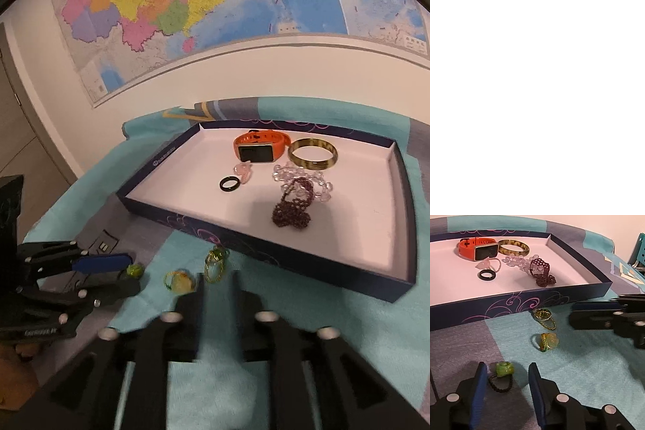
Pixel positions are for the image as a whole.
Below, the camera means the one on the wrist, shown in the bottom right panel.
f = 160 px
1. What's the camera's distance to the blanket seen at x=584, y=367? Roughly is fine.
16 centimeters
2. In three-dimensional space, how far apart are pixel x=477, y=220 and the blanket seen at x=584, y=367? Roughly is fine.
34 centimeters
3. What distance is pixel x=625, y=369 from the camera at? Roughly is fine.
17 centimeters
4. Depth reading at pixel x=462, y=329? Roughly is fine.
14 centimeters
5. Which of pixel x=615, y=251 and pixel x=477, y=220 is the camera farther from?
pixel x=615, y=251
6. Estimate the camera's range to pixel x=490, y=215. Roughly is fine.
30 centimeters
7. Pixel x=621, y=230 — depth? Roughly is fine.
58 centimeters
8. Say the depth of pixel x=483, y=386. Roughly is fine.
9 centimeters
